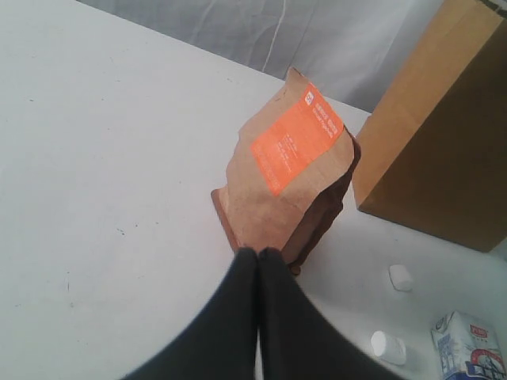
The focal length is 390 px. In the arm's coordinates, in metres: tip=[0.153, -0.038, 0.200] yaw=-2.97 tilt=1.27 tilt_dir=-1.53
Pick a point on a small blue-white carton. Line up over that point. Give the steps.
Small blue-white carton: pixel (466, 348)
Spot straight below the gripper: below the image
Gap right in the image ≈ 0.286 m
Gap up in the image ≈ 0.110 m
Image right, in the arm's axes = (cos(yaw), sin(yaw)) = (cos(-2.97), sin(-2.97)) = (-0.985, -0.171)
Image up, in the arm's axes = (-sin(yaw), cos(yaw)) = (0.171, -0.985)
Move = gap right * image right + gap up * image up = 0.286 * (-0.985, -0.171) + 0.110 * (0.171, -0.985) = (-0.263, -0.157) m
Target = tip + move = (0.153, -0.038) + (-0.263, -0.157) = (-0.110, -0.195) m
Length of the move = sqrt((-0.263)^2 + (-0.157)^2) = 0.306 m
Lined up before moving (within 0.02 m)? 0.306 >= 0.02, so no
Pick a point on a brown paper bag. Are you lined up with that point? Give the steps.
Brown paper bag: pixel (443, 134)
Spot straight below the gripper: below the image
Gap right in the image ≈ 0.237 m
Gap up in the image ≈ 0.280 m
Image right, in the arm's axes = (cos(yaw), sin(yaw)) = (cos(-2.97), sin(-2.97)) = (-0.985, -0.171)
Image up, in the arm's axes = (-sin(yaw), cos(yaw)) = (0.171, -0.985)
Move = gap right * image right + gap up * image up = 0.237 * (-0.985, -0.171) + 0.280 * (0.171, -0.985) = (-0.186, -0.316) m
Target = tip + move = (0.153, -0.038) + (-0.186, -0.316) = (-0.033, -0.354) m
Length of the move = sqrt((-0.186)^2 + (-0.316)^2) = 0.367 m
Lined up (within 0.02 m)? 0.367 >= 0.02, so no
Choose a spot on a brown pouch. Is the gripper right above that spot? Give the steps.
Brown pouch: pixel (289, 183)
Spot straight below the gripper: below the image
Gap right in the image ≈ 0.071 m
Gap up in the image ≈ 0.177 m
Image right, in the arm's axes = (cos(yaw), sin(yaw)) = (cos(-2.97), sin(-2.97)) = (-0.985, -0.171)
Image up, in the arm's axes = (-sin(yaw), cos(yaw)) = (0.171, -0.985)
Move = gap right * image right + gap up * image up = 0.071 * (-0.985, -0.171) + 0.177 * (0.171, -0.985) = (-0.040, -0.186) m
Target = tip + move = (0.153, -0.038) + (-0.040, -0.186) = (0.113, -0.224) m
Length of the move = sqrt((-0.040)^2 + (-0.186)^2) = 0.190 m
Lined up (within 0.02 m)? 0.190 >= 0.02, so no
